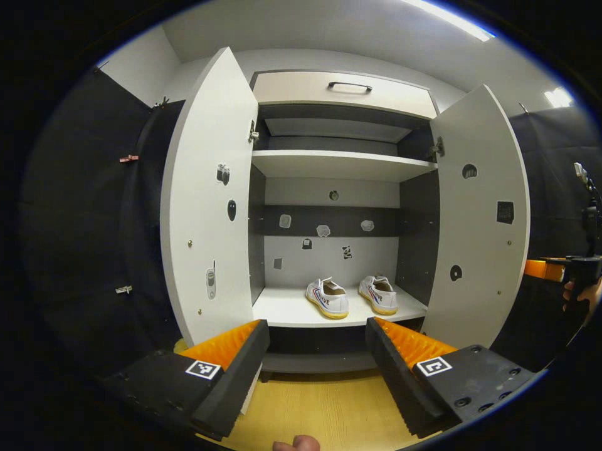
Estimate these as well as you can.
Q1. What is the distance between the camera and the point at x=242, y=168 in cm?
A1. 38.0 centimetres

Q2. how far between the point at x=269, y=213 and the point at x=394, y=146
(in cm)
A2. 57.0 centimetres

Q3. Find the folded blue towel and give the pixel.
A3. There isn't a folded blue towel in this view.

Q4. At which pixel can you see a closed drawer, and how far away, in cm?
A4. x=346, y=91, 41.7 centimetres

